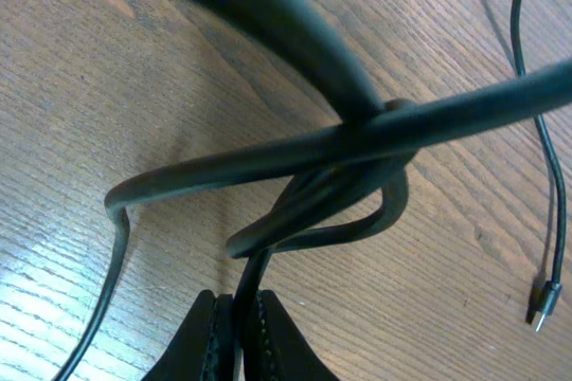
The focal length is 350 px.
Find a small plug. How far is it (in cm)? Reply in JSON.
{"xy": [549, 295], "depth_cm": 23.6}
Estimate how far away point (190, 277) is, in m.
0.169
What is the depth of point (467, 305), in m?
0.219
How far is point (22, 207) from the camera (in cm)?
14.9
